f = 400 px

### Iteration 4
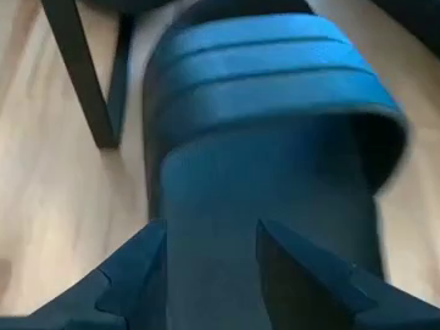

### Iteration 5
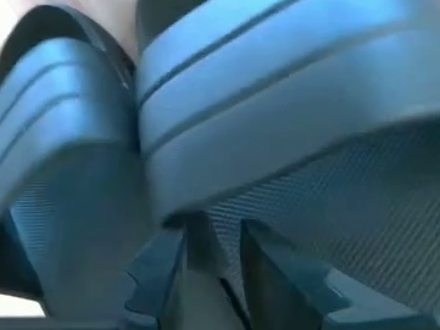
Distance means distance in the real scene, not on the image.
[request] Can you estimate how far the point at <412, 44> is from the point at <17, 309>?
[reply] Around 23.1cm.
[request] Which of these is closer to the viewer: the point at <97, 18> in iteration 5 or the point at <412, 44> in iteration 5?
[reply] Going with the point at <412, 44> in iteration 5.
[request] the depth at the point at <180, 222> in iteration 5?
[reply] The point at <180, 222> in iteration 5 sits about 10.8cm away.
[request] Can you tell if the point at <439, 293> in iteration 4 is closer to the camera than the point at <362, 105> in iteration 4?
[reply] Nope.
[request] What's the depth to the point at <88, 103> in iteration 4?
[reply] Looks like 16.1cm.
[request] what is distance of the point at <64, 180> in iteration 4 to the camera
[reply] Depth: 18.5cm.
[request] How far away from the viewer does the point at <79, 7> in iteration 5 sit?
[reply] The camera is 22.6cm from the point at <79, 7> in iteration 5.
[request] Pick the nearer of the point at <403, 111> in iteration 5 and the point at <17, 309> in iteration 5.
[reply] Closer: the point at <403, 111> in iteration 5
